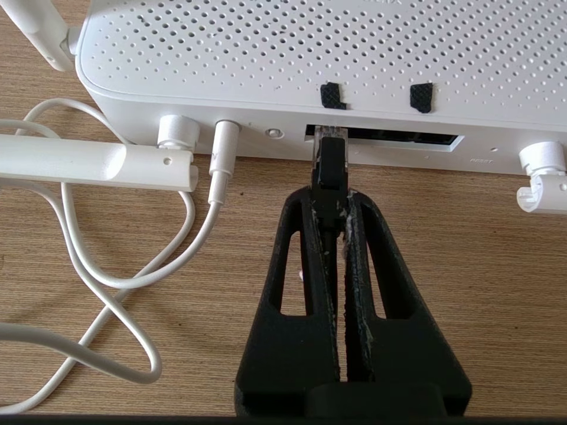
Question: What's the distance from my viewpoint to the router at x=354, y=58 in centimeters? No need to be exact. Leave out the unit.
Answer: 13

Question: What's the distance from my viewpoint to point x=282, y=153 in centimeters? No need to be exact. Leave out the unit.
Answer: 15

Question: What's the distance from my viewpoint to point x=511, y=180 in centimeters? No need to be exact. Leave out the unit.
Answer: 16

